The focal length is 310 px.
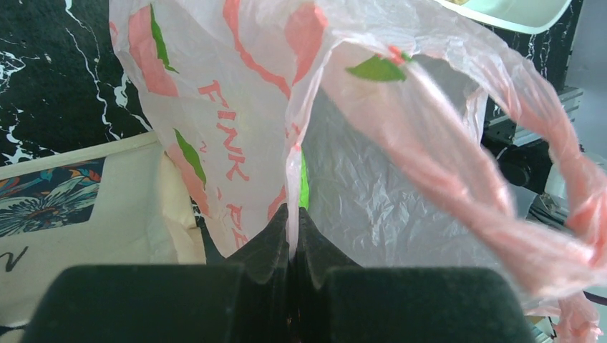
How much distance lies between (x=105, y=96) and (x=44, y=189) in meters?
0.110

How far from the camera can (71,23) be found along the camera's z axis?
273mm

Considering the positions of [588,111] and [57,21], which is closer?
[57,21]

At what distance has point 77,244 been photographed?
0.181m

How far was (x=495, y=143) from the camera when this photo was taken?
0.532 meters

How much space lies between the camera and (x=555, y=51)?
22.20 inches

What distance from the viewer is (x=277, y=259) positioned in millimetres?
82

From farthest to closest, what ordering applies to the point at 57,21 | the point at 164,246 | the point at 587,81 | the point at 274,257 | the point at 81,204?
1. the point at 587,81
2. the point at 57,21
3. the point at 81,204
4. the point at 164,246
5. the point at 274,257

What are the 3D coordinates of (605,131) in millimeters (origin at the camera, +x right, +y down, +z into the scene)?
(623, -88, 620)

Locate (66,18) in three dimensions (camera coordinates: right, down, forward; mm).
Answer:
(-204, -138, 270)

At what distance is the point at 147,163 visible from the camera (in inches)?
10.86

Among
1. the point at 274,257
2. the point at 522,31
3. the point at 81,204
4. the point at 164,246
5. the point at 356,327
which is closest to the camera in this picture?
the point at 356,327

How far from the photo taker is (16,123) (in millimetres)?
285

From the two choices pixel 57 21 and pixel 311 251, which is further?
pixel 57 21

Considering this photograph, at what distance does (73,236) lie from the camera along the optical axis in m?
0.187

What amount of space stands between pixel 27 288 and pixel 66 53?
0.226m

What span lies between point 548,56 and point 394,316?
732mm

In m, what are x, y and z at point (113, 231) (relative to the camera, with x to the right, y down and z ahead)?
(-0.114, 0.035, 0.189)

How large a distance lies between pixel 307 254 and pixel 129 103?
1.000 ft

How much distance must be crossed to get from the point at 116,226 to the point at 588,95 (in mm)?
854

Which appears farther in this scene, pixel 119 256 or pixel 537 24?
pixel 537 24

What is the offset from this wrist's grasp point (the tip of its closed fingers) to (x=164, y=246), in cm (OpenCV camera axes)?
(-6.7, 1.9, 1.0)

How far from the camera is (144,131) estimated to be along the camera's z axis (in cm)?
33.2

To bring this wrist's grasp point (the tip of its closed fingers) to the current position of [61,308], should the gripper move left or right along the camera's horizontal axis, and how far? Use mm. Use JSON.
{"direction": "left", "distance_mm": 21}

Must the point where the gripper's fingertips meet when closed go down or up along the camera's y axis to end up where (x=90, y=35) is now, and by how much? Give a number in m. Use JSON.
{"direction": "up", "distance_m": 0.146}

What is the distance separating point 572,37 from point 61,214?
2.670 feet

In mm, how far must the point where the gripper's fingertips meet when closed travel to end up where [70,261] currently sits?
128
